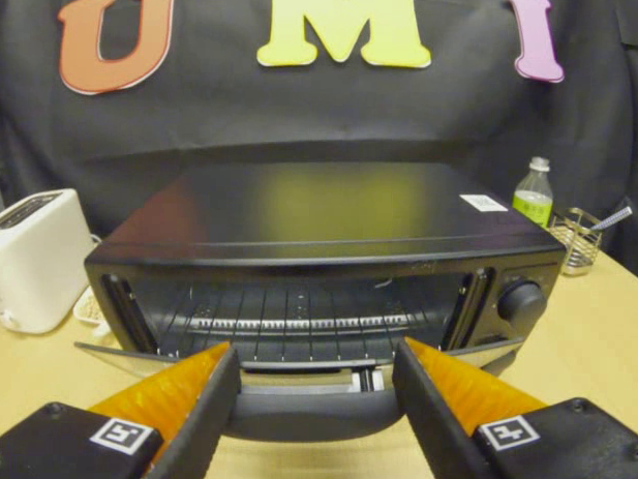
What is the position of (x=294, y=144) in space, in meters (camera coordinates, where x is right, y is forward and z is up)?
(-0.047, 0.601, 0.204)

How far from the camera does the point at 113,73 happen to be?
49.9cm

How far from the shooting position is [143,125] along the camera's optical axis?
552mm

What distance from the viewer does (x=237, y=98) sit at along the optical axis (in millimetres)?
559

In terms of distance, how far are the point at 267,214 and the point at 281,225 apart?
0.022 metres

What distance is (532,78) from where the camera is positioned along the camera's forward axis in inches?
22.06

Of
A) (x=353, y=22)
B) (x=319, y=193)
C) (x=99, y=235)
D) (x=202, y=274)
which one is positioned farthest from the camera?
(x=99, y=235)

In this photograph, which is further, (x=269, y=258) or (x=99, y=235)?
(x=99, y=235)

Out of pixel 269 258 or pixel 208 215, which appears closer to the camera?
pixel 269 258

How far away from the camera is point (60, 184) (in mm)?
574

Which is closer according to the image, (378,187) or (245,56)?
(378,187)

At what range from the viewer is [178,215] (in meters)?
0.238

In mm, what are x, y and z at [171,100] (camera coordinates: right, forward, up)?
(-286, 543, 302)

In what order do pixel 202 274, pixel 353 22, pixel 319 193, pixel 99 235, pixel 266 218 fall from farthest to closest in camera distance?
pixel 99 235
pixel 353 22
pixel 319 193
pixel 266 218
pixel 202 274

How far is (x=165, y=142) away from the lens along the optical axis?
57.2cm

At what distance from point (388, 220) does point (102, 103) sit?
0.647 m

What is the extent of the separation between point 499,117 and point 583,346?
560 mm

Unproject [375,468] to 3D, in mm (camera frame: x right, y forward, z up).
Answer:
(46, 206, -217)

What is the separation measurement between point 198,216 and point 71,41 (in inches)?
27.39

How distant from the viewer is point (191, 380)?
0.112 m

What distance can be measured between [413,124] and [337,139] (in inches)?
6.17

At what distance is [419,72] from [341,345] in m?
0.587

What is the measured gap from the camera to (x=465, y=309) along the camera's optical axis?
205 mm
